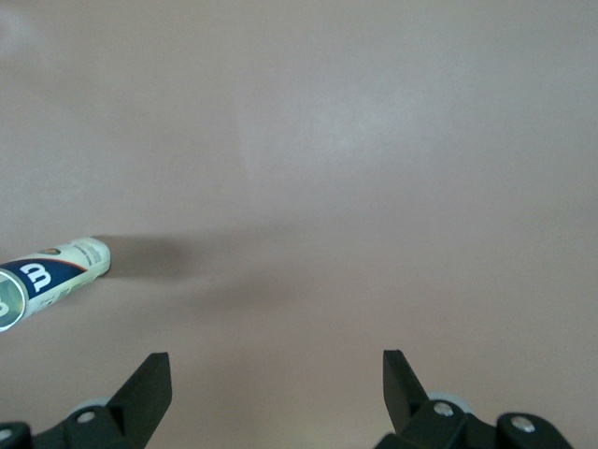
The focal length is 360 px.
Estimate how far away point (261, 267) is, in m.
0.626
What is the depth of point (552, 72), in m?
0.579
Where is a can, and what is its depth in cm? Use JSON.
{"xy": [35, 280], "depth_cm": 44.0}
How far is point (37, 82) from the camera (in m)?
0.579
